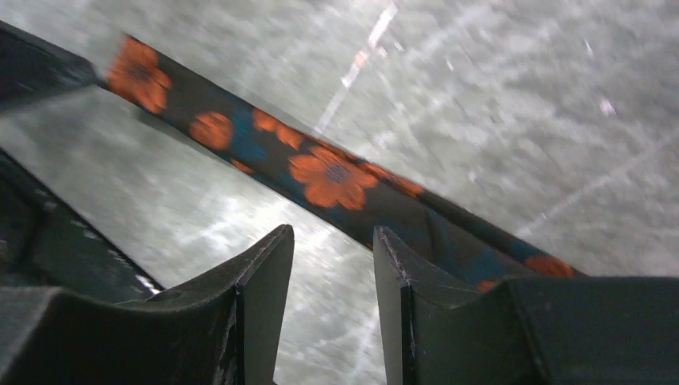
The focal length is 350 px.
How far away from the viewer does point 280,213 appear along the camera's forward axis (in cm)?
20.3

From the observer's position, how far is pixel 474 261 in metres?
0.168

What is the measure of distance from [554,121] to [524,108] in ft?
0.051

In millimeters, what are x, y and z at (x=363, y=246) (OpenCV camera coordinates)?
(10, 31, 192)

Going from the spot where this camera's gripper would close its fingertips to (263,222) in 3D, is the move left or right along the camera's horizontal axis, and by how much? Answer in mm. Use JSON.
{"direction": "left", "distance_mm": 43}

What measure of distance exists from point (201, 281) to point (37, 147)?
253 millimetres

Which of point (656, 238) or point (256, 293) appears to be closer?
point (256, 293)

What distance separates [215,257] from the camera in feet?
0.702

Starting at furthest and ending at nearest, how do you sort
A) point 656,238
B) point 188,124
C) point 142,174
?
point 142,174 > point 188,124 > point 656,238

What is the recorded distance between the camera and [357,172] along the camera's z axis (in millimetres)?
182

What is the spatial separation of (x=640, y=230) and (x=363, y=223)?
13.1 cm

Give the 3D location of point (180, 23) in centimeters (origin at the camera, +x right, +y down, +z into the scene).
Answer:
(-10.5, -10.6, 21.8)

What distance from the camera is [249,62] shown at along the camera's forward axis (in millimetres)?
207

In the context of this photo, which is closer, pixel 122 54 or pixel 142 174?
pixel 122 54

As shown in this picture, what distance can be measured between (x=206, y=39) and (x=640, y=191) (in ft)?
0.814

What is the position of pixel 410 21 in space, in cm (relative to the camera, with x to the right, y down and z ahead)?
(3.4, -9.0, 18.4)

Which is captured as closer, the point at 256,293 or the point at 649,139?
the point at 256,293

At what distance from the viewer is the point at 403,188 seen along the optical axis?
0.185 meters

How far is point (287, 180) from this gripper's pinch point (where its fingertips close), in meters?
0.054

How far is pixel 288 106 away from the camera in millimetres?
201

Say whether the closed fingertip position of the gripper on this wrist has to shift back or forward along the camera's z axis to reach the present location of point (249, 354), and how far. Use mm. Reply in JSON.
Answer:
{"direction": "back", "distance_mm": 66}

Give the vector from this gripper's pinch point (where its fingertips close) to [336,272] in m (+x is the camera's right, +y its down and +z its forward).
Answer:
(0.001, 0.027, 0.046)

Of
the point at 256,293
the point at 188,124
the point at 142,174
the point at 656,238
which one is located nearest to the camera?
the point at 256,293

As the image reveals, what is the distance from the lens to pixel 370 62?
190 mm

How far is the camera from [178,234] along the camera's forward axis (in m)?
0.220

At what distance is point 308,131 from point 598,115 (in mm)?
146

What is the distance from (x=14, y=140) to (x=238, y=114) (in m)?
0.195
